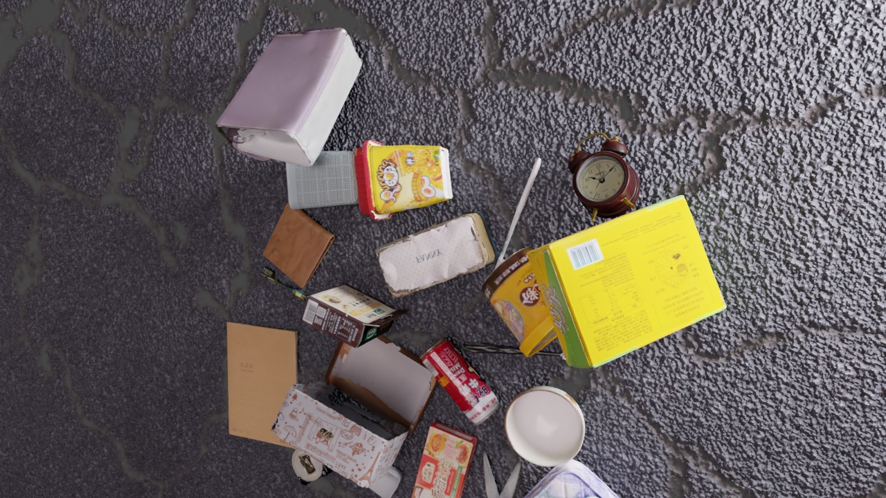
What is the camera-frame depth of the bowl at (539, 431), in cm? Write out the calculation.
Edges: (504, 425), (585, 425)
Actual size across the line of sight ≈ 11.7 cm
Size in pixels = 585 - 504 = 81 px
Focal length ≈ 640 px
Depth = focal length × actual size / size in pixels = 640 × 11.7 / 81 = 92.4 cm
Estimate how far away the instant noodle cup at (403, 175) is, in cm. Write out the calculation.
Edges: (356, 180), (451, 180)
Actual size across the line of sight ≈ 14.0 cm
Size in pixels = 451 - 356 = 95 px
Depth = focal length × actual size / size in pixels = 640 × 14.0 / 95 = 94.3 cm
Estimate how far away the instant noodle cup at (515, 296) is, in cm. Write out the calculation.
Edges: (501, 262), (552, 341)
Actual size across the line of sight ≈ 13.0 cm
Size in pixels = √((552 - 501)² + (341 - 262)²) = 94 px
Depth = focal length × actual size / size in pixels = 640 × 13.0 / 94 = 88.5 cm
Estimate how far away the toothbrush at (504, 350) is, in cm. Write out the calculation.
Edges: (459, 348), (561, 353)
Actual size across the line of sight ≈ 15.2 cm
Size in pixels = √((561 - 459)² + (353 - 348)²) = 102 px
Depth = focal length × actual size / size in pixels = 640 × 15.2 / 102 = 95.4 cm
